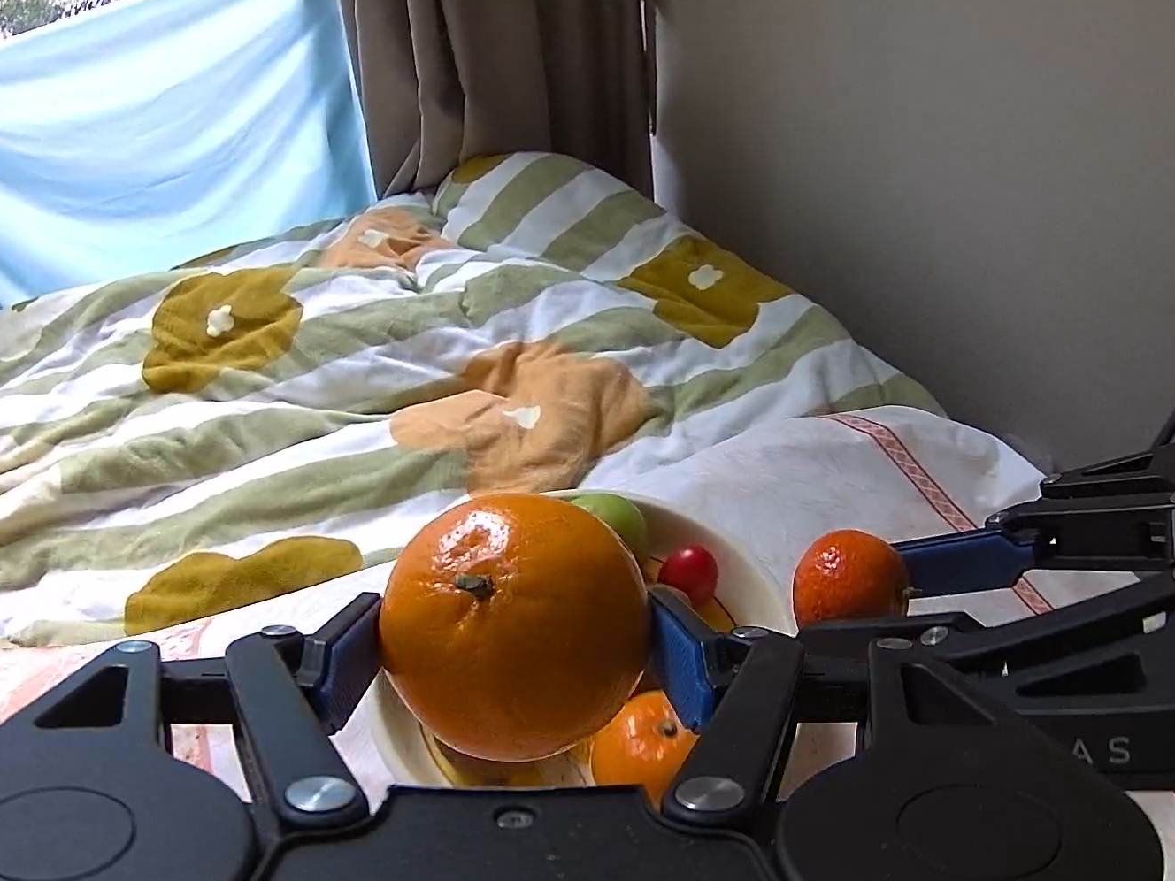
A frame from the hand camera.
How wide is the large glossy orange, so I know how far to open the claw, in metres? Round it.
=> About 0.05 m.
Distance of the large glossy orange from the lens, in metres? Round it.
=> About 0.12 m.
